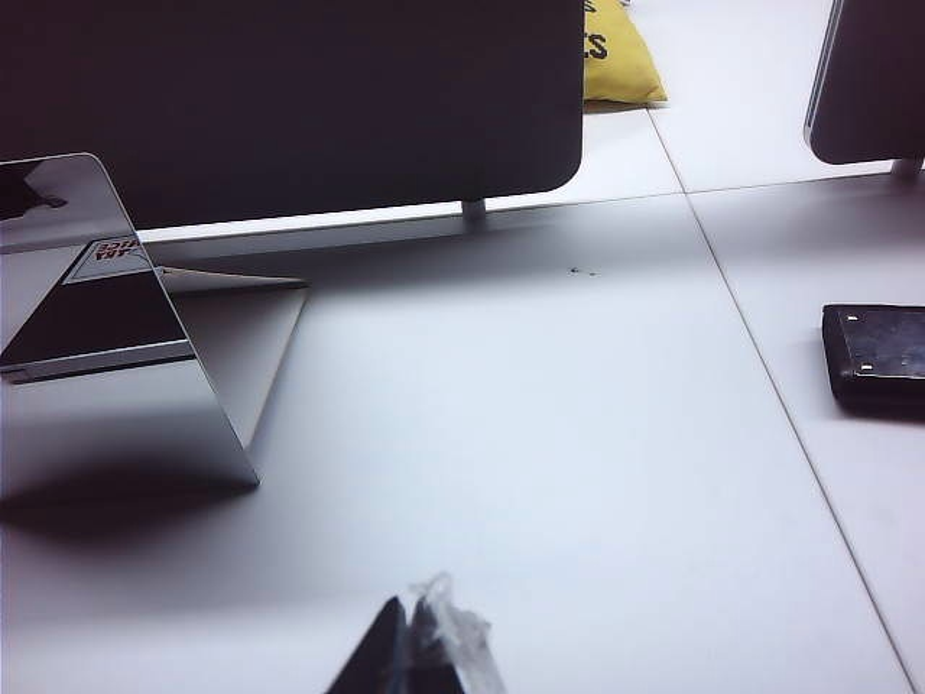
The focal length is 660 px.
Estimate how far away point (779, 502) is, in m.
0.390
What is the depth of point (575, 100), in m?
0.555
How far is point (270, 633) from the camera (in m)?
0.365
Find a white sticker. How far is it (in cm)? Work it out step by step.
Position in the image: (110, 256)
Endpoints: (101, 240), (107, 277)
Apparent size = √((107 − 101)² + (277 − 240)²) = 37 px
Actual size ≈ 1.9 cm
Depth = focal length × actual size ÷ apparent size = 660 × 1.9 ÷ 37 = 33.9 cm
